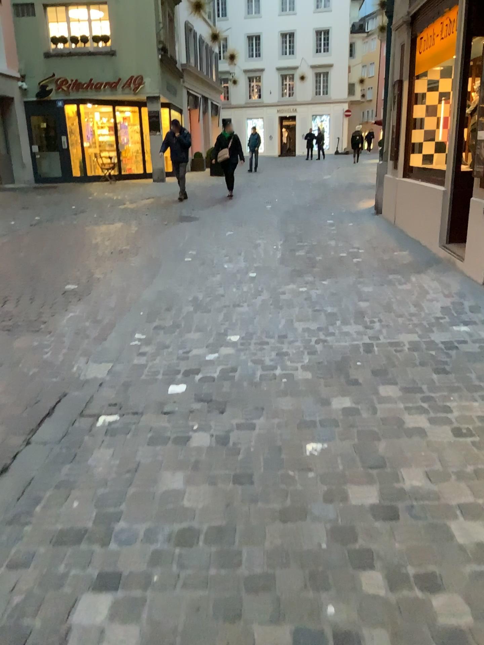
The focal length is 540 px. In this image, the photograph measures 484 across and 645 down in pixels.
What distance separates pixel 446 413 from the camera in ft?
8.12

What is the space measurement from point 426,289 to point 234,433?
2640 mm

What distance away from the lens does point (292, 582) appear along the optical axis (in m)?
1.59

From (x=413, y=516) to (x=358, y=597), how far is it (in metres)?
0.41

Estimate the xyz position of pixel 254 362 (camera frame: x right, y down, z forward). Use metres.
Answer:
(0.08, 0.29, 3.25)

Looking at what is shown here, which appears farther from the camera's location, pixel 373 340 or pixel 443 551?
pixel 373 340

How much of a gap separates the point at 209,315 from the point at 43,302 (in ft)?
4.93

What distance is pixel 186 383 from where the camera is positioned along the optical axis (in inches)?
119

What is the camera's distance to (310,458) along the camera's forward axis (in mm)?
2203

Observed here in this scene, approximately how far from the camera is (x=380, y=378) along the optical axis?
9.52ft

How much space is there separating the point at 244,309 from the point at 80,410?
1.78 m

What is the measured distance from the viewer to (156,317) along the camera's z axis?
417 centimetres

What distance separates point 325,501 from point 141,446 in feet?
2.90

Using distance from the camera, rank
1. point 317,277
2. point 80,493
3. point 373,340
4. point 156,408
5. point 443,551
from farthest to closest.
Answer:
1. point 317,277
2. point 373,340
3. point 156,408
4. point 80,493
5. point 443,551

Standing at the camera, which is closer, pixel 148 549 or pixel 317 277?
pixel 148 549

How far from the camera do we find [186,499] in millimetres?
2008

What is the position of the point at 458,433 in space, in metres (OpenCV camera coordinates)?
(0.94, 0.51, 2.30)

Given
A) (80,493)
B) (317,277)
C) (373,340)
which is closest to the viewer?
(80,493)

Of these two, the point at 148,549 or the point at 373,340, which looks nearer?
the point at 148,549

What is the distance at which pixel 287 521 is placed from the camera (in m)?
1.85

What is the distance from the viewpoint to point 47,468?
2260 millimetres

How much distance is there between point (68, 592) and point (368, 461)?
1.19 m

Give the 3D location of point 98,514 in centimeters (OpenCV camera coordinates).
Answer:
(-52, 73, 196)
